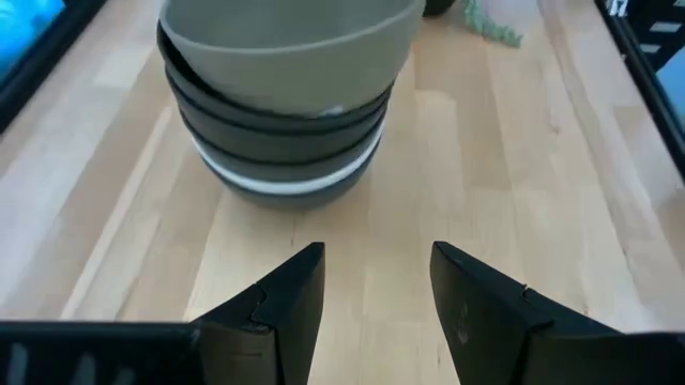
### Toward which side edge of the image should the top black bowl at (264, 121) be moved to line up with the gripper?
Right.

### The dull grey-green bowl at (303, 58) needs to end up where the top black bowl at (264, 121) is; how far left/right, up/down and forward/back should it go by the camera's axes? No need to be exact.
Left: 25 millimetres, down: 24 millimetres and forward: 27 millimetres.

